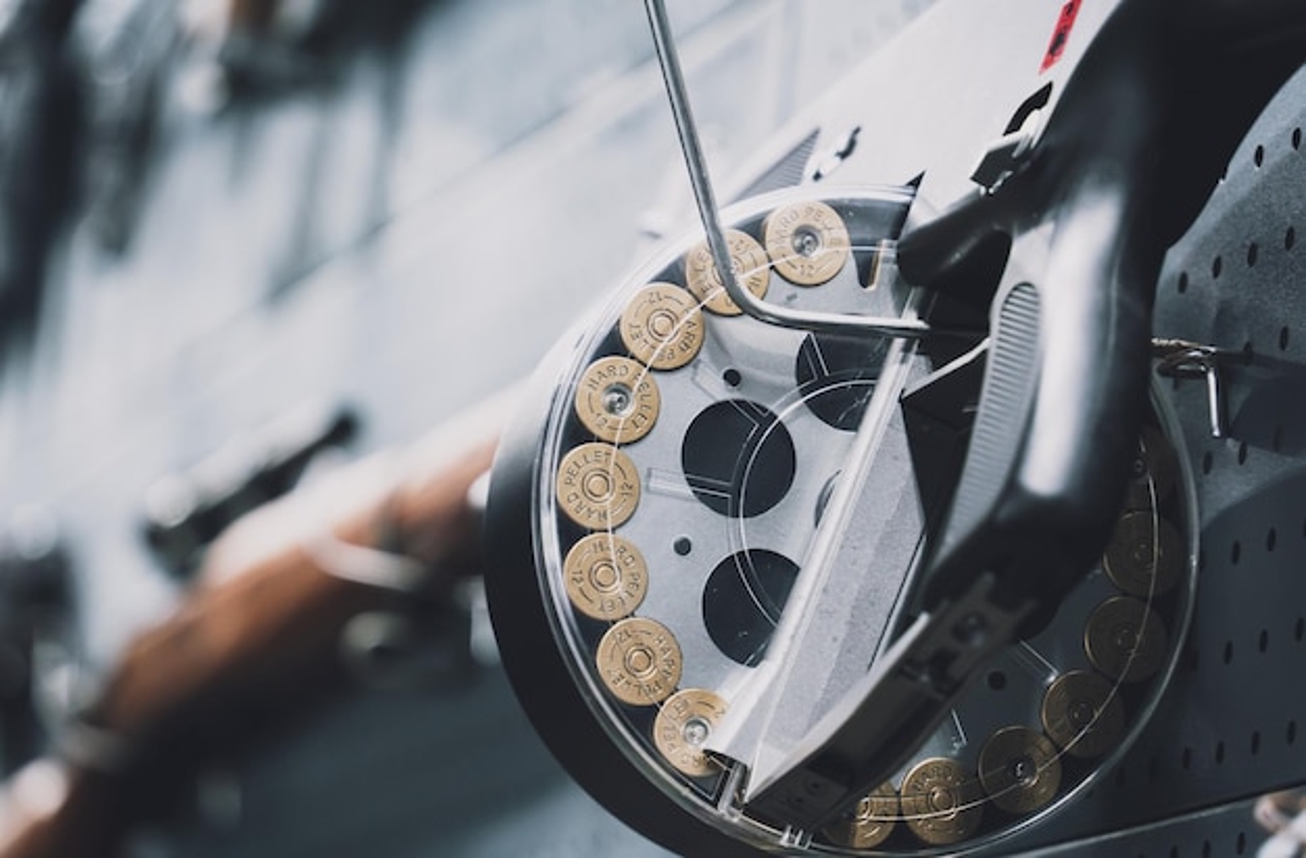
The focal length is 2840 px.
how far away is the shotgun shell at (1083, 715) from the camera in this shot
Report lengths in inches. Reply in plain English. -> 28.3 inches or so.
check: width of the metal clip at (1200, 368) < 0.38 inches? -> no
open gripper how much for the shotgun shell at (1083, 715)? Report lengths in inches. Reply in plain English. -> Something like 0.9 inches.
